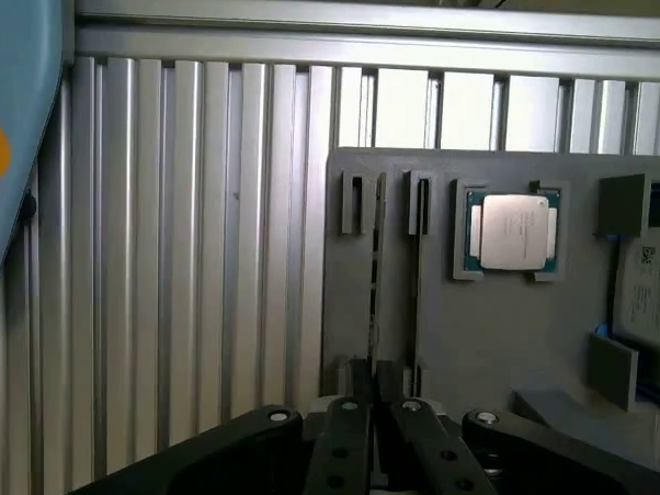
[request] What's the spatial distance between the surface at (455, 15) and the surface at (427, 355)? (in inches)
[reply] 8.0 inches
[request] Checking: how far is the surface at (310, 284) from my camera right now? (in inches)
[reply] 10.4 inches
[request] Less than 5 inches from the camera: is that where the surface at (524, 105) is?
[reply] no
